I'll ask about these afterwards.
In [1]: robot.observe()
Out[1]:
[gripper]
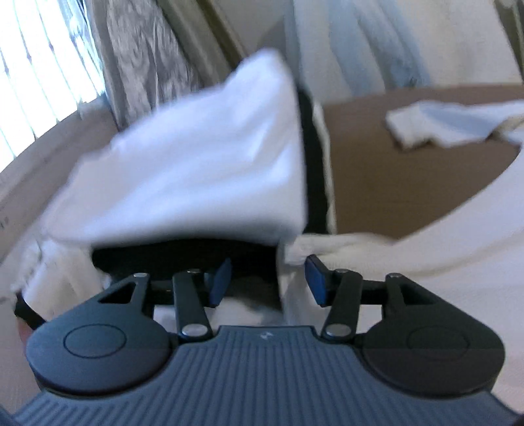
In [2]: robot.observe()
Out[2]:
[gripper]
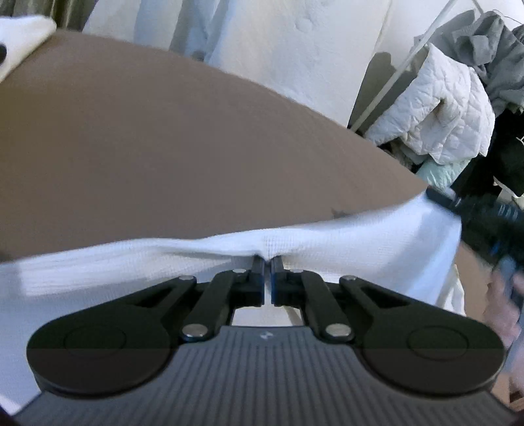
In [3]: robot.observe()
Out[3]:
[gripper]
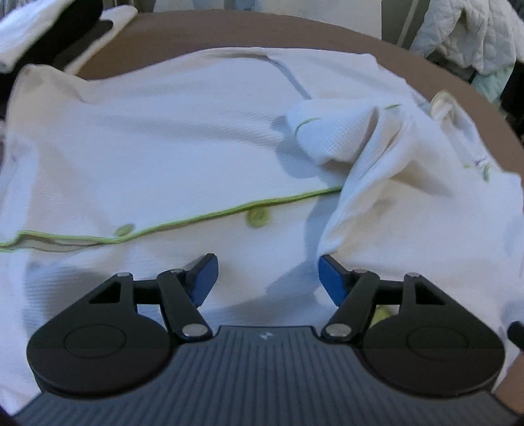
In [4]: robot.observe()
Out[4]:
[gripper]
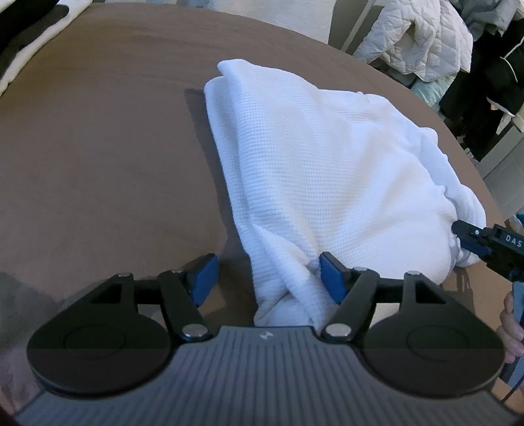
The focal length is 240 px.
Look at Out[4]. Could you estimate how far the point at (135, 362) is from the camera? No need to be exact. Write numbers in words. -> Two inches.
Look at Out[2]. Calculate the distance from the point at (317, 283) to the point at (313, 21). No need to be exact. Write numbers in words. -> Twenty-nine inches.
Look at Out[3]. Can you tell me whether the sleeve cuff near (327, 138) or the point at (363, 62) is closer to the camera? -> The sleeve cuff near (327, 138).
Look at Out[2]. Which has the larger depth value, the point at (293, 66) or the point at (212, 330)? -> The point at (293, 66).
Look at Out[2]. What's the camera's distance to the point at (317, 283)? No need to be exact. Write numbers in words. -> Four inches.
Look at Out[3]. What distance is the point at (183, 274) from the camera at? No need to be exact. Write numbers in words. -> Four inches.
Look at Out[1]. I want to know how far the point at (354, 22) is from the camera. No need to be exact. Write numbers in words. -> Twenty-five inches.
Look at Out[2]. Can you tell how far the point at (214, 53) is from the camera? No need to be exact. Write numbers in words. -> Twenty-two inches.
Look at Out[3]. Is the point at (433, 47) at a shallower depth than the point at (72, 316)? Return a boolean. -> False
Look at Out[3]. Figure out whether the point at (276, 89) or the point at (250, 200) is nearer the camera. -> The point at (250, 200).
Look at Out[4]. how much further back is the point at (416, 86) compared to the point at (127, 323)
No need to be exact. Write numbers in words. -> Thirty-three inches.
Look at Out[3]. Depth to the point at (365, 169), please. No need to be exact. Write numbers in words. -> Six inches.
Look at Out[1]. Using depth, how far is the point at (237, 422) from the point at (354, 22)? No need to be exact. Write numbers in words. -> Thirty-nine inches.
